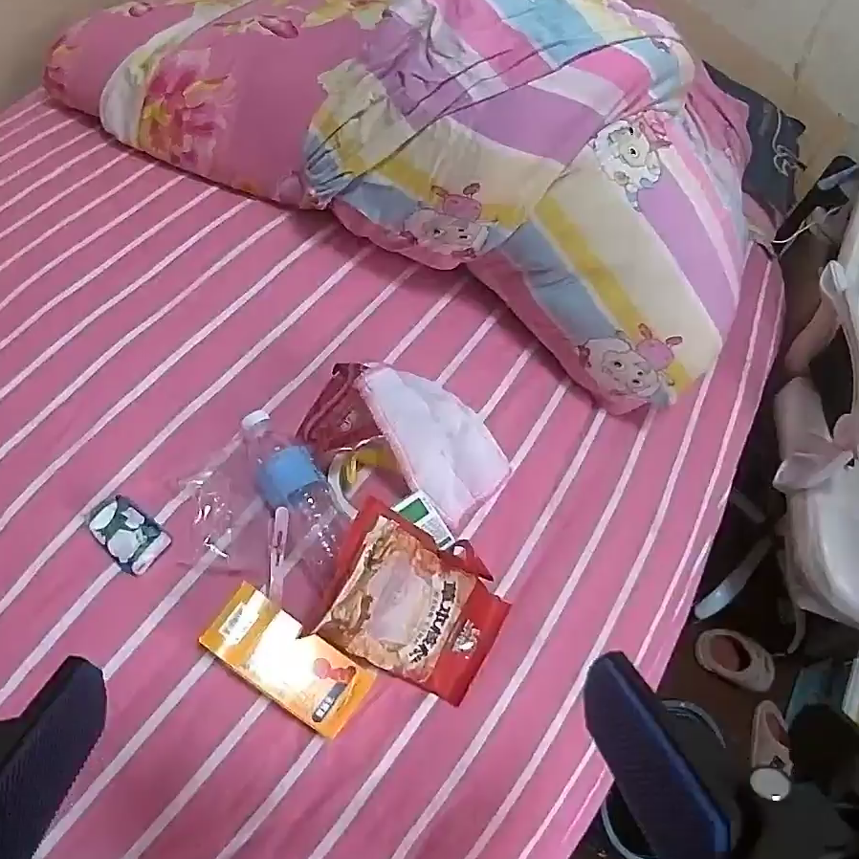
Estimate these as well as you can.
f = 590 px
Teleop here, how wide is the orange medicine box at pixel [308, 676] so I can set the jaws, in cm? 6.2 cm.
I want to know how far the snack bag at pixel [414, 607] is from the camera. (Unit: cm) 55.0 cm.
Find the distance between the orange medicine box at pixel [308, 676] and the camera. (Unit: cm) 49.8 cm.
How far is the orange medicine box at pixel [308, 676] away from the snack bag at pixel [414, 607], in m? 0.122 m.
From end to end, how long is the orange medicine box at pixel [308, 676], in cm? 14.7 cm.
